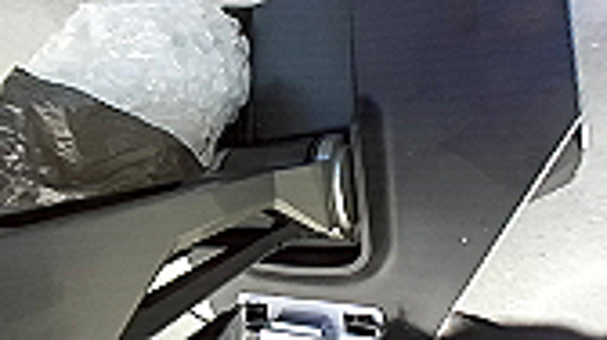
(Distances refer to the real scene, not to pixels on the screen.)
how far away is pixel (514,113) from pixel (16,287)
Tell me briefly.
=> Just about 41.6 centimeters.
Pixel (485,34) is how far from the camera? Answer in a sentence.
=> It's roughly 36.3 centimeters from the lens.
Looking at this photo, what's the depth of pixel (16,287)? Answer in a sentence.
=> The depth is 10.6 centimeters.
Compute the depth of pixel (554,280) in camera coordinates. Tell me briefly.
=> Maybe 56.1 centimeters.
what depth is pixel (514,113) at
Tell me briefly.
=> 35.1 centimeters from the camera.
Looking at this photo, is pixel (168,251) farther from the camera than pixel (438,291)?
=> No.
What is the distance between pixel (554,280) and pixel (168,251), measured point to point? Tell me briefly.
=> Straight line: 65.8 centimeters.
